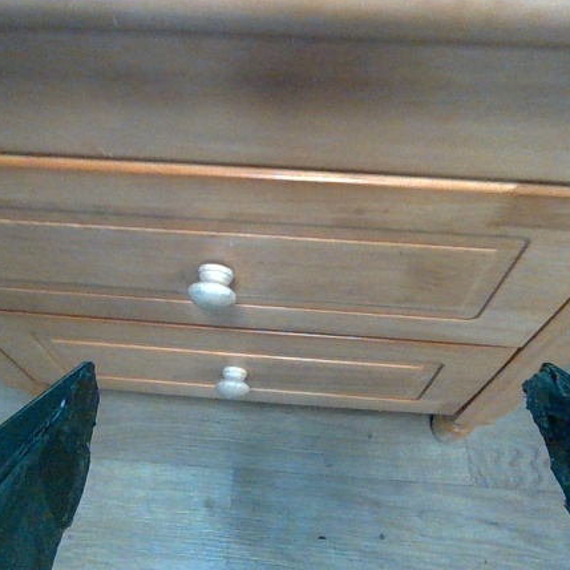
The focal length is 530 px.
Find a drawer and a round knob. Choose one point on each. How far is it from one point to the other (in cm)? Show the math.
Drawer: at (138, 356), depth ~ 39.0 cm
Round knob: at (213, 294), depth ~ 25.6 cm
Difference in the image plane ~ 8.7 cm
Depth difference = 39.0 - 25.6 = 13.4 cm
Distance = sqrt(difference in the image plane**2 + depth difference**2) = sqrt(8.7**2 + 13.4**2) = 16.0 cm
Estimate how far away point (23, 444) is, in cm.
7.5
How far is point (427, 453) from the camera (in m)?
0.537
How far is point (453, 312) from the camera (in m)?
0.290
